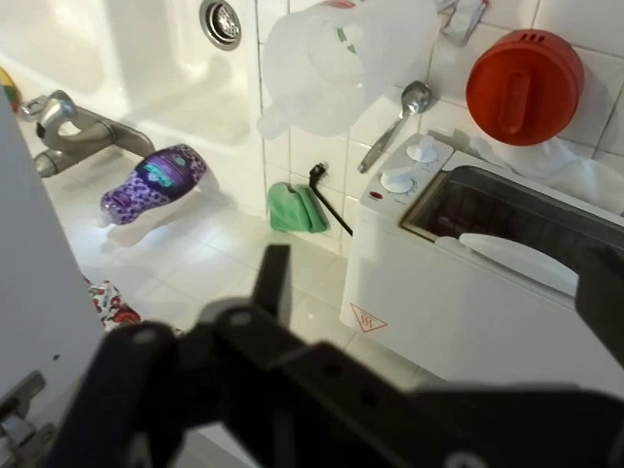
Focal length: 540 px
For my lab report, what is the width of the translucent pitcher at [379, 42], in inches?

Probably around 5 in.

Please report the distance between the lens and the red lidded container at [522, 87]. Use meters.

It's roughly 0.58 m from the lens.

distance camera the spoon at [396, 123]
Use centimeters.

78 cm.

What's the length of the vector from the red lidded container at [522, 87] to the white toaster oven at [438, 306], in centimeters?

Roughly 27 cm in a straight line.

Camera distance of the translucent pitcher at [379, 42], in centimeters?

Depth: 55 cm.

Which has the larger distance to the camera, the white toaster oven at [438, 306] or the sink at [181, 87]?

The sink.

